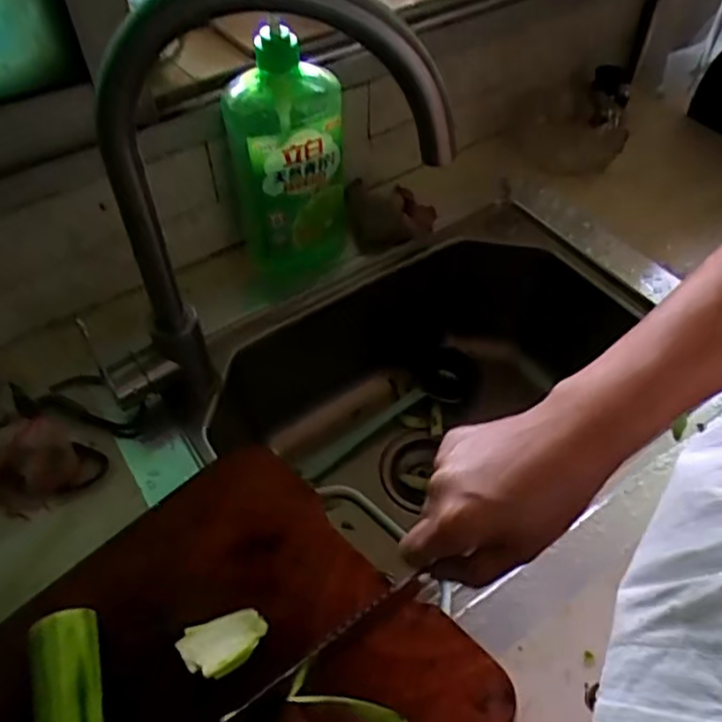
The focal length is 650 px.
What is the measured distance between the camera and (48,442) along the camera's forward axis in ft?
1.769

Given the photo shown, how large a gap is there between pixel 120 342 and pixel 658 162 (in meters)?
0.650

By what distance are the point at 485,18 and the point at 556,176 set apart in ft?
0.679

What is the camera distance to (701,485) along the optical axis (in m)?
0.252

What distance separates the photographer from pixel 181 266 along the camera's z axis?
69.0 centimetres

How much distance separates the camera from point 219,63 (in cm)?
74.0

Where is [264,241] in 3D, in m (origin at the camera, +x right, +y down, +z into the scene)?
(-0.100, -0.124, 0.676)

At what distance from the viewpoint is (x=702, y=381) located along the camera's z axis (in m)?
0.323

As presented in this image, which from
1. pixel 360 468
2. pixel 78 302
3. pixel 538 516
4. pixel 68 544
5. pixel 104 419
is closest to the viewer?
pixel 538 516

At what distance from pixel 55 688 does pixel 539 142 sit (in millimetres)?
738

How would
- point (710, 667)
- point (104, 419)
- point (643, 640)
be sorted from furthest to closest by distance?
1. point (104, 419)
2. point (643, 640)
3. point (710, 667)

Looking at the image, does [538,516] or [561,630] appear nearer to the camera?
[538,516]

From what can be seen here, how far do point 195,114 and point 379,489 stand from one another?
0.435 metres

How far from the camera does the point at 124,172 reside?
0.435m

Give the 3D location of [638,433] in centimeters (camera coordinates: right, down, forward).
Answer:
(13.7, 3.6, 32.2)

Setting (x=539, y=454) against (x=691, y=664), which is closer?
(x=691, y=664)

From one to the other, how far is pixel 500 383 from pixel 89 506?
466mm

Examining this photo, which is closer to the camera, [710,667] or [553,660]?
[710,667]

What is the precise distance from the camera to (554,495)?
1.049ft

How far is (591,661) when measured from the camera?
1.459ft

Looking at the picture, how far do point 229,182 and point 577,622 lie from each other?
20.05 inches

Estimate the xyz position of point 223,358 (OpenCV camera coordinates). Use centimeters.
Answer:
(-13.6, -0.2, 64.7)

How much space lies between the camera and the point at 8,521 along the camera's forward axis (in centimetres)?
52.3
